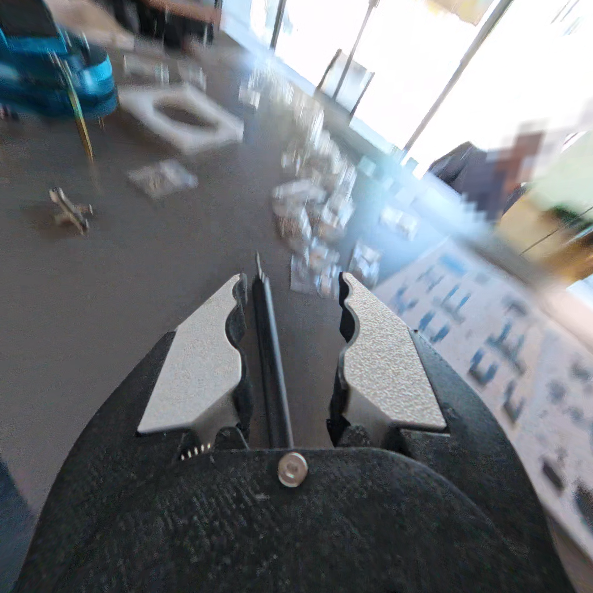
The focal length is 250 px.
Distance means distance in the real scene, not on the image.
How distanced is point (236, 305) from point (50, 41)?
0.294m

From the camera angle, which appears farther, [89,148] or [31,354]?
[89,148]

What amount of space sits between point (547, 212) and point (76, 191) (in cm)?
368.9

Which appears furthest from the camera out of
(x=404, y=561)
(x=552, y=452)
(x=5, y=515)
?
(x=552, y=452)

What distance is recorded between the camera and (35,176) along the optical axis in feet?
0.731

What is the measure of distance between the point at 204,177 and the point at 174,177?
0.113 feet

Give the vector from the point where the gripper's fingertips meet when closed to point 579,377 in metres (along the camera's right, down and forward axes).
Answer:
(0.384, 0.123, 0.182)

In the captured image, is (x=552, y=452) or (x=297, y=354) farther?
(x=552, y=452)

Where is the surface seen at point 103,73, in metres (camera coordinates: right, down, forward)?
(-0.175, -0.202, 0.226)

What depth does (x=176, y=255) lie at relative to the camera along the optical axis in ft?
0.748

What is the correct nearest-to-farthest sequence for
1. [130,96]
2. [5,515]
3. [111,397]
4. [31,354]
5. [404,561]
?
[404,561] → [111,397] → [5,515] → [31,354] → [130,96]

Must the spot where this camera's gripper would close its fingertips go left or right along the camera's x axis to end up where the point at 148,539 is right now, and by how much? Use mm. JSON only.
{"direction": "left", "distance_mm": 23}

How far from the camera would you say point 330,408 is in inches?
7.83

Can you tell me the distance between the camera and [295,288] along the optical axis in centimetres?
25.5

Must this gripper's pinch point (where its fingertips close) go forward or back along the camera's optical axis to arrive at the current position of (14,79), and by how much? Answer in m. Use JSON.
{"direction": "forward", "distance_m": 0.037}

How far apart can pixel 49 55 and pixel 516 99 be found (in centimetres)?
366.4

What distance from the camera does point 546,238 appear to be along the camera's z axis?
236.2 cm

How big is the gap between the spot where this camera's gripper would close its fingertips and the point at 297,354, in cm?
8.9

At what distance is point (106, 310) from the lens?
182 mm

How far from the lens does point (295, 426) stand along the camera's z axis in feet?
0.599

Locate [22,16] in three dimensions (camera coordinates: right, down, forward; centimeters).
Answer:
(-20.8, -21.2, 18.9)

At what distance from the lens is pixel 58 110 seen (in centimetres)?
21.7

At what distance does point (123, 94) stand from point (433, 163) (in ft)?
7.345

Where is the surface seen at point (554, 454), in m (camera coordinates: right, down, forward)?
(0.257, 0.157, 0.248)

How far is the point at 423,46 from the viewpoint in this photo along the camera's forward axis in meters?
2.619

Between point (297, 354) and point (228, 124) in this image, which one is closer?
point (297, 354)

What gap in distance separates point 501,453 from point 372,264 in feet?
0.918
